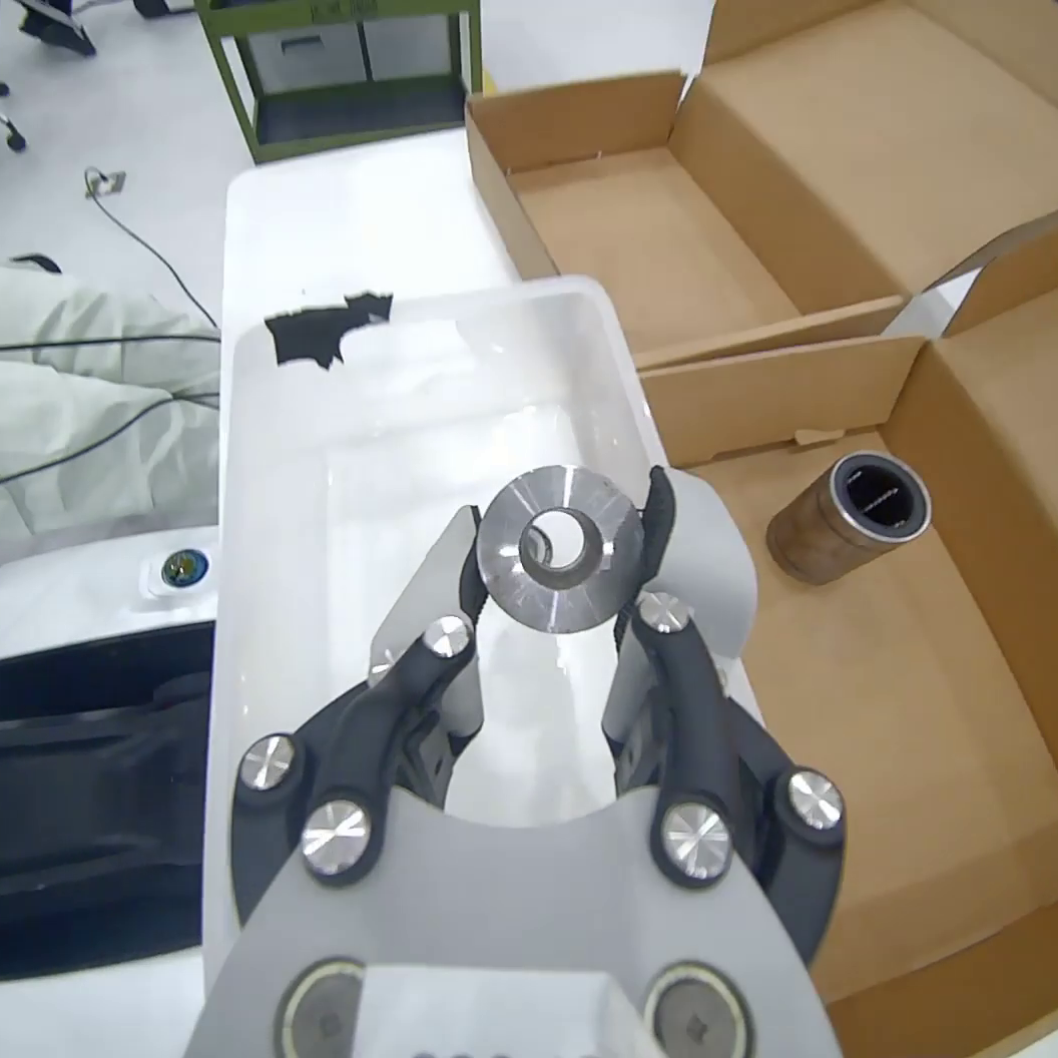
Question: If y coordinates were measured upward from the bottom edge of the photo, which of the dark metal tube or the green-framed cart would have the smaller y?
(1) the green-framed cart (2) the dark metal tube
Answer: (2) the dark metal tube

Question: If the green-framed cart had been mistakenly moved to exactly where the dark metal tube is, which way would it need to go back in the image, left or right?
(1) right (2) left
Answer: (2) left

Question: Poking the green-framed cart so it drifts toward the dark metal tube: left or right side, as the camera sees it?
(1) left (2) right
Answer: (1) left

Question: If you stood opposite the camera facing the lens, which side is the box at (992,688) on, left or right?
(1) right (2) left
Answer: (2) left

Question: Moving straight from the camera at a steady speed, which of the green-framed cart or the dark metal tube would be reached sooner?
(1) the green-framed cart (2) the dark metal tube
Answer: (2) the dark metal tube

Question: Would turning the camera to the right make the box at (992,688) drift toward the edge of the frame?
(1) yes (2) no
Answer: (2) no

